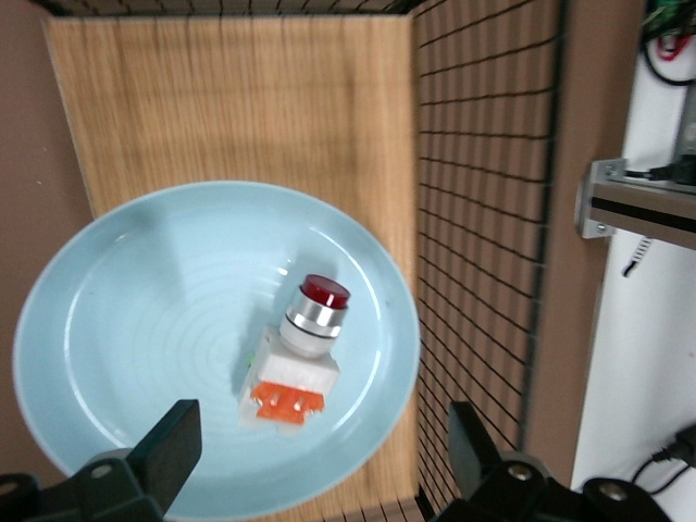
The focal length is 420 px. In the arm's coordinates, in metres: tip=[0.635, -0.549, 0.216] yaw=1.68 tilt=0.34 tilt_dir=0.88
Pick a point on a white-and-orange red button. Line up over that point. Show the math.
White-and-orange red button: at (296, 364)
Spot straight below the gripper: (308, 368)
Gap right in the image: about -0.006 m
Gap up in the image: about 0.003 m
Image right, in the arm's axes = (cos(yaw), sin(yaw)) = (cos(1.68), sin(1.68)) = (-0.109, 0.994)
Image up, in the arm's axes = (-sin(yaw), cos(yaw)) = (-0.994, -0.109)
Move = gap right * image right + gap up * image up = -0.006 * (-0.109, 0.994) + 0.003 * (-0.994, -0.109) = (-0.002, -0.006) m
Target = tip + move = (0.635, -0.549) + (-0.002, -0.006) = (0.633, -0.555) m
Length of the move = sqrt((-0.002)^2 + (-0.006)^2) = 0.006 m
Lined up to begin with (within 0.02 m)? 0.006 < 0.02, so yes
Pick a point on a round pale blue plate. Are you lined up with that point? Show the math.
Round pale blue plate: at (132, 283)
Spot straight below the gripper: (308, 368)
Gap right in the image: about -0.076 m
Gap up in the image: about 0.044 m
Image right, in the arm's axes = (cos(yaw), sin(yaw)) = (cos(1.68), sin(1.68)) = (-0.109, 0.994)
Image up, in the arm's axes = (-sin(yaw), cos(yaw)) = (-0.994, -0.109)
Move = gap right * image right + gap up * image up = -0.076 * (-0.109, 0.994) + 0.044 * (-0.994, -0.109) = (-0.035, -0.080) m
Target = tip + move = (0.635, -0.549) + (-0.035, -0.080) = (0.600, -0.629) m
Length of the move = sqrt((-0.035)^2 + (-0.080)^2) = 0.087 m
Lined up (within 0.02 m)? 0.087 >= 0.02, so no
